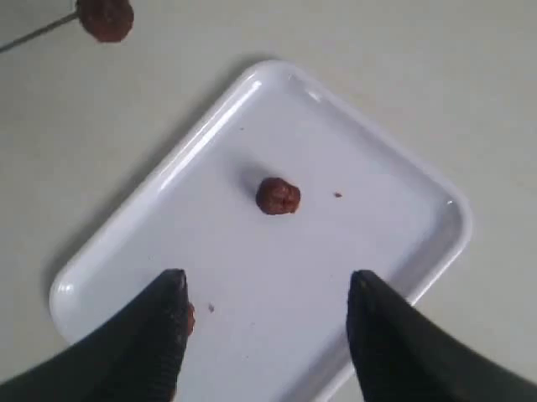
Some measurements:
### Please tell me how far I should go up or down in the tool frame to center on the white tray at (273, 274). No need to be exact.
9cm down

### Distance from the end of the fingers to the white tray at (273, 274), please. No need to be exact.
17cm

